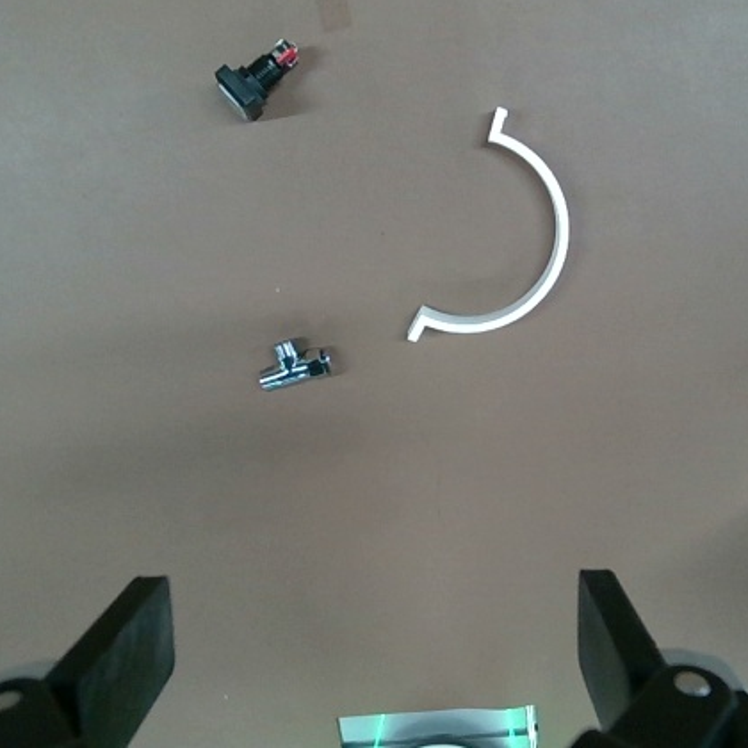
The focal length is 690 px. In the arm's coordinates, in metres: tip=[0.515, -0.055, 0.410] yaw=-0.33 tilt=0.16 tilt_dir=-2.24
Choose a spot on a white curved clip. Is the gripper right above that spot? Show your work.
White curved clip: at (435, 319)
Going straight down, the gripper lands at: (437, 281)
Offset right in the image ≈ -0.001 m
Offset up in the image ≈ -0.028 m
Image right, in the arm's axes = (cos(yaw), sin(yaw)) = (cos(-0.33), sin(-0.33)) = (0.946, -0.324)
Image up, in the arm's axes = (-sin(yaw), cos(yaw)) = (0.324, 0.946)
Move = offset right * image right + offset up * image up = -0.001 * (0.946, -0.324) + (-0.028) * (0.324, 0.946) = (-0.010, -0.026) m
Target = tip + move = (0.515, -0.055) + (-0.010, -0.026) = (0.505, -0.081) m
Length of the move = sqrt((-0.010)^2 + (-0.026)^2) = 0.028 m
Lined up (within 0.02 m)? 0.028 >= 0.02, so no
